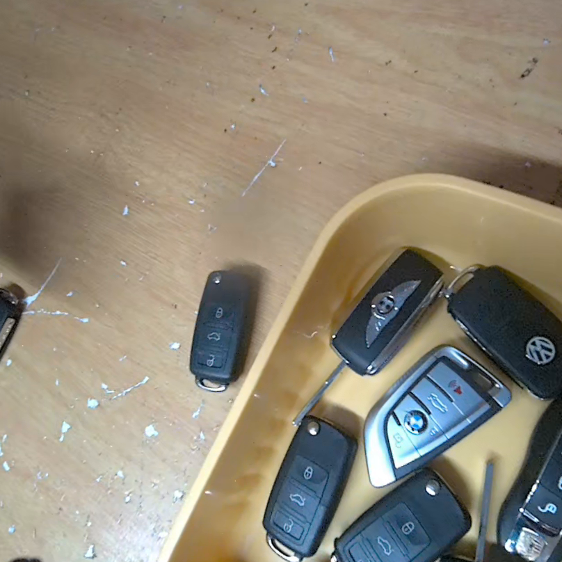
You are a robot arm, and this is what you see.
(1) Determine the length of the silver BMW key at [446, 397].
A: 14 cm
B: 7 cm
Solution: B
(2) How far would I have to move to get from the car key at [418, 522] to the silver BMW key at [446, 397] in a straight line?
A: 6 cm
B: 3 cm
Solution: A
